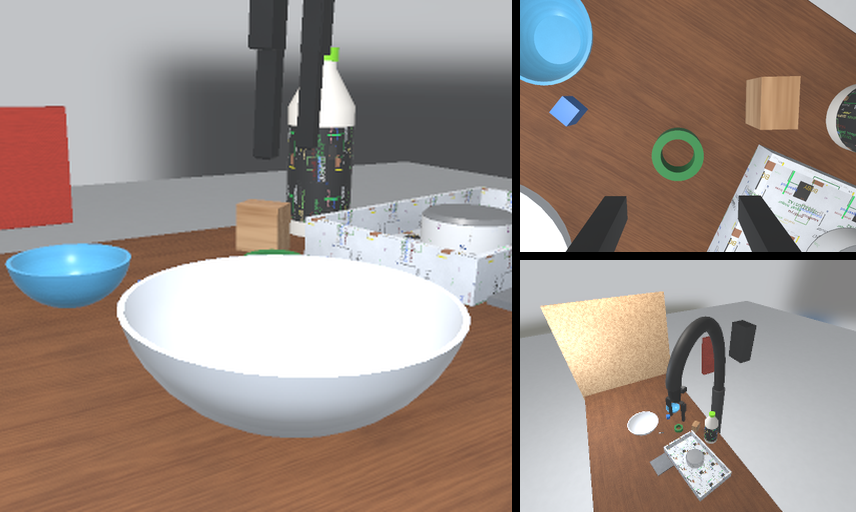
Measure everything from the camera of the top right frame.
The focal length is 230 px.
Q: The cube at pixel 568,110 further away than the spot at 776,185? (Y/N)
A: N.
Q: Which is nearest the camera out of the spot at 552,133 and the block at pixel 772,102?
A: Looks like the block at pixel 772,102.
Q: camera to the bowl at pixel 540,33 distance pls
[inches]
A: The depth is 8.3 inches.
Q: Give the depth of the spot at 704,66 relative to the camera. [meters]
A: The depth is 0.224 meters.
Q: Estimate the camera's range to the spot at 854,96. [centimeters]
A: Its depth is about 20.7 centimeters.
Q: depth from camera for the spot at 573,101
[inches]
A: I'd estimate 8.4 inches.
